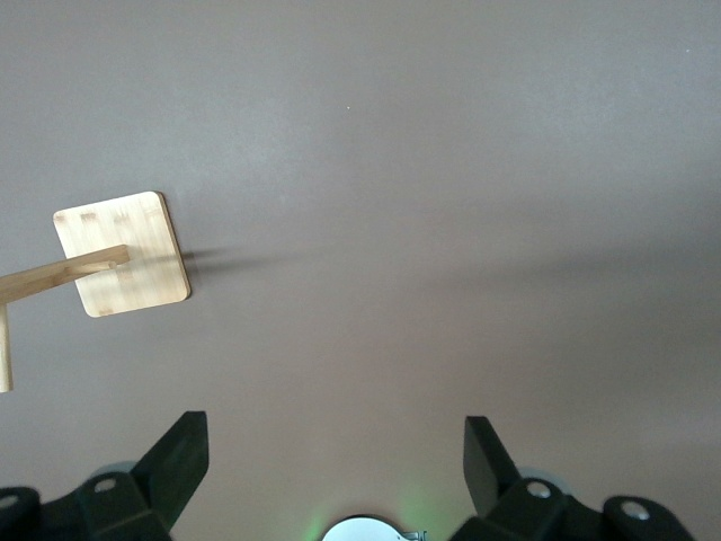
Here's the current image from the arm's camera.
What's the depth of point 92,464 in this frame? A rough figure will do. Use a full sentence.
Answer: From the lens, point 92,464 is about 0.71 metres away.
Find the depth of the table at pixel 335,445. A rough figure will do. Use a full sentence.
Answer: Measured from the camera, the table at pixel 335,445 is 0.69 metres away.
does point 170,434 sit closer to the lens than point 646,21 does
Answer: yes
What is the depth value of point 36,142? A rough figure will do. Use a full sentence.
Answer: Point 36,142 lies at roughly 0.60 metres from the camera.
